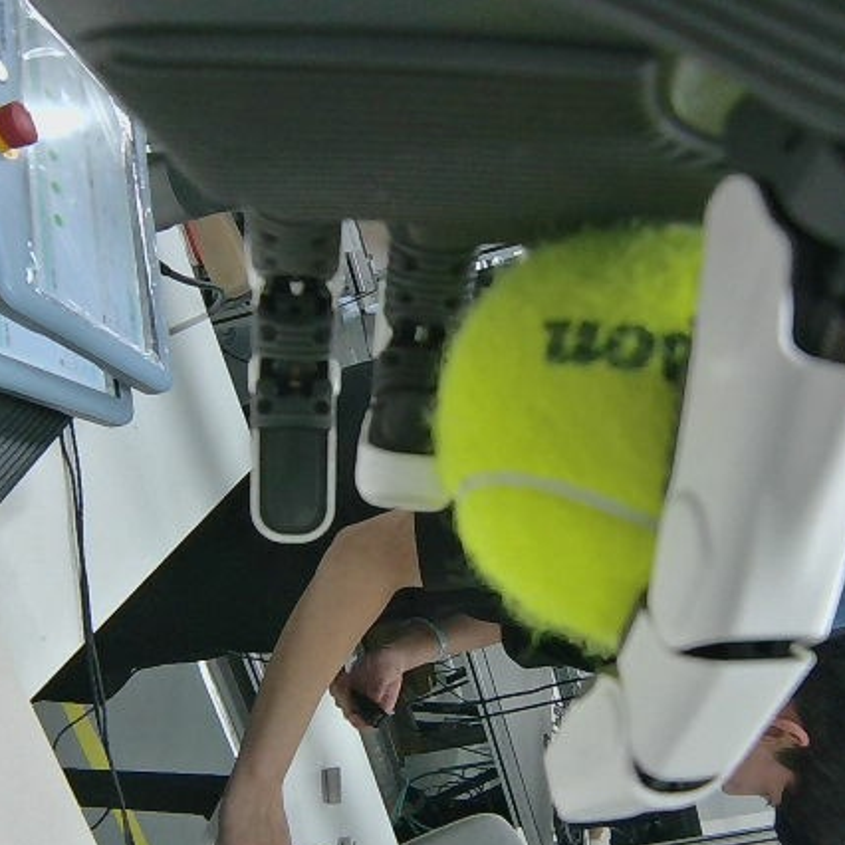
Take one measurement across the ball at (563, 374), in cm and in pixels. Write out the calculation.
Physical size ~ 5.1 cm
Endpoints: (526, 626), (584, 234)
Size in pixels = sqrt((584 - 526)**2 + (626 - 234)**2) = 396 px
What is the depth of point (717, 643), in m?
0.095
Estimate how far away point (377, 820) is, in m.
1.397
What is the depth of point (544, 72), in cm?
7.9
